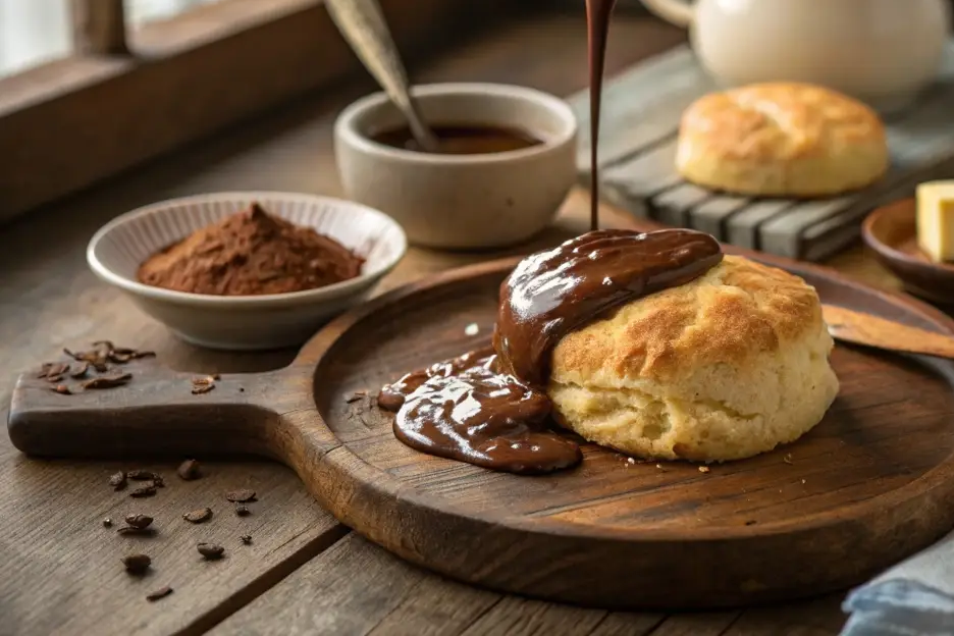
1. For this image, determine the depth of the small ceramic bowl near [246, 311]. I need it in inches.
about 33.8 inches
2. Camera distance of the slatted wooden trivet? I need it in inches.
about 42.2 inches
3. Please determine how far apart the slatted wooden trivet near [918, 145] and the small ceramic bowl near [246, 311] are. I need it in inches.
about 14.2 inches
4. Give the depth of the point at [101, 110] relative to the camera. I need it in inches.
about 40.9 inches
5. What's the z-distance of the point at [836, 187] from the camera? I need it in inches.
about 39.6 inches
6. What's the distance to the point at [98, 315] from the camera position? I need it in inches.
about 36.2 inches
7. In the actual world, the point at [682, 303] is how far from the point at [98, 315]? I need it in inches.
about 10.3 inches
8. Not the pixel distance, the real one: how far is the point at [836, 187] from the point at [101, 110]? I need it in inches.
about 13.2 inches
